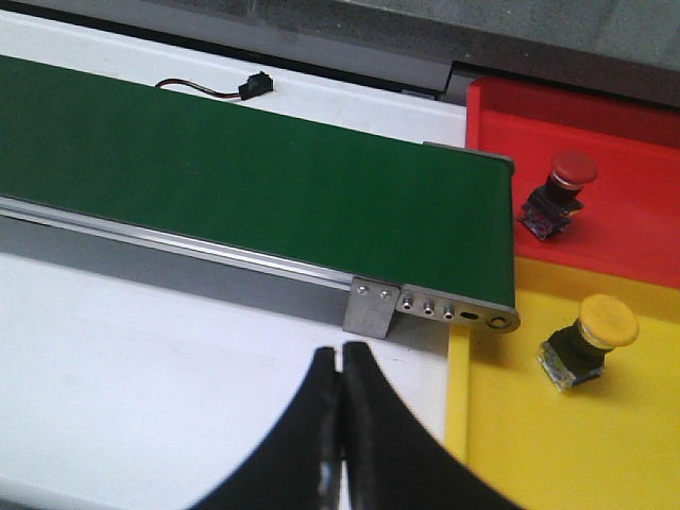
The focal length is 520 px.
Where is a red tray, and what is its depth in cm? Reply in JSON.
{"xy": [624, 234], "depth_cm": 48.6}
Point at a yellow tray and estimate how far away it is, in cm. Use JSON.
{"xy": [596, 445], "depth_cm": 35.7}
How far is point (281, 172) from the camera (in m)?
0.40
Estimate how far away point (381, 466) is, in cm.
7.0
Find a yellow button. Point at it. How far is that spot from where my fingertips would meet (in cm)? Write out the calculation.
Where the fingertips would meet: pixel (346, 385), depth ≈ 11.7 cm
Yellow button: pixel (610, 326), depth ≈ 33.5 cm
Ahead = object depth - fingertip depth = 33.5 - 11.7 = 21.8 cm
Right of the fingertips ≈ 17.0 cm
Down from the fingertips ≈ 2.1 cm
Straight-line distance = √(ahead² + right² + down²) = √(21.8² + 17.0² + 2.1²) = 27.7 cm
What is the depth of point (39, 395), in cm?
34.9
